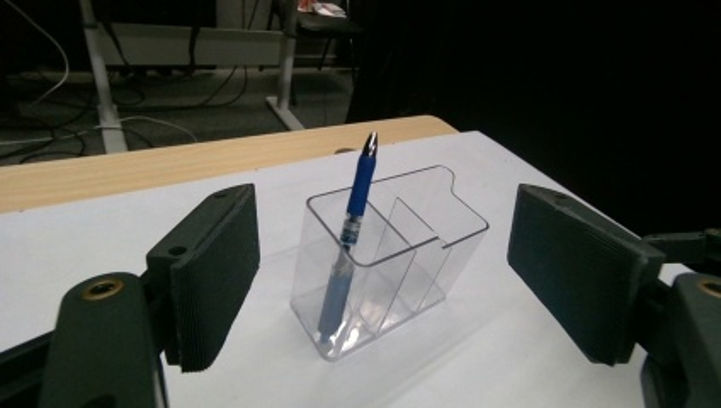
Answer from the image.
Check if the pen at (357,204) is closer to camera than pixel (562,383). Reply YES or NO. YES
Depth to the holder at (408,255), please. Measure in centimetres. 21.4 cm
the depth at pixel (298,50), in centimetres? 227.5 cm
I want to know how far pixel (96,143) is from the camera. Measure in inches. 54.4 in
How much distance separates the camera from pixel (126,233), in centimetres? 30.1 cm
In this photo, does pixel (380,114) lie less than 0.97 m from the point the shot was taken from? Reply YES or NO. NO
